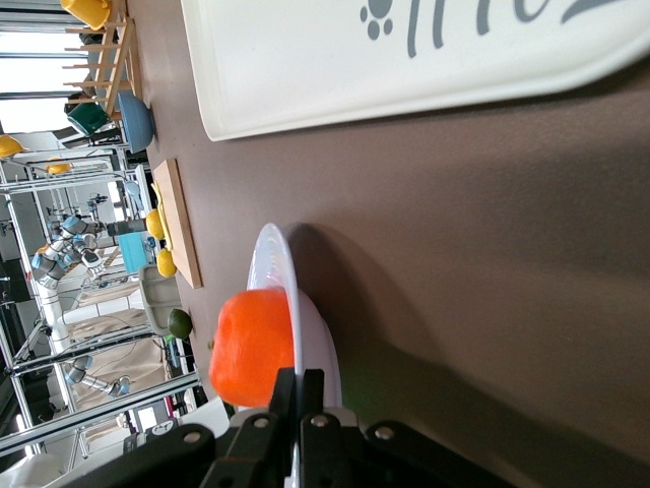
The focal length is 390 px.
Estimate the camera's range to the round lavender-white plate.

In this image, the depth of the round lavender-white plate is roughly 22.3 centimeters.

